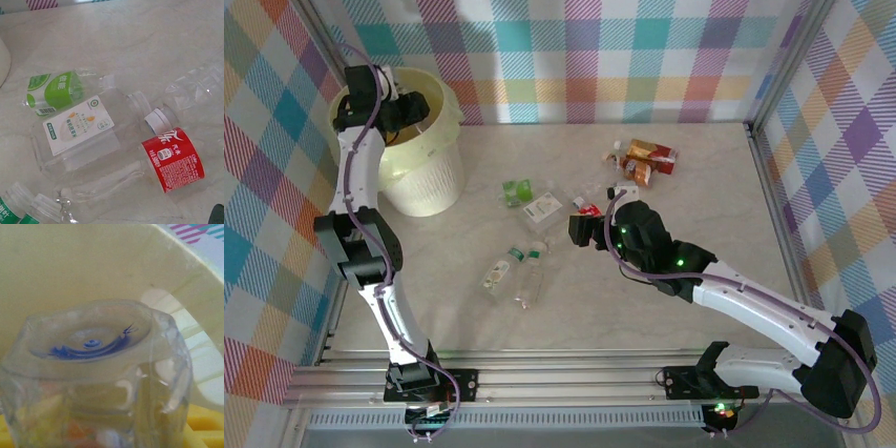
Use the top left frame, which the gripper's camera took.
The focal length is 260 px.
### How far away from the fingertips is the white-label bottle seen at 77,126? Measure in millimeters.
254 millimeters.

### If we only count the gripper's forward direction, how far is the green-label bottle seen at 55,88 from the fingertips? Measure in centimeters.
30.5 centimeters.

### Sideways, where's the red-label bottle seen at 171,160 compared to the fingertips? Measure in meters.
0.097 meters to the right.

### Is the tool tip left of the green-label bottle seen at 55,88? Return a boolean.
False

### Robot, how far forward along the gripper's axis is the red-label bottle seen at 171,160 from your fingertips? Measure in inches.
6.1 inches.

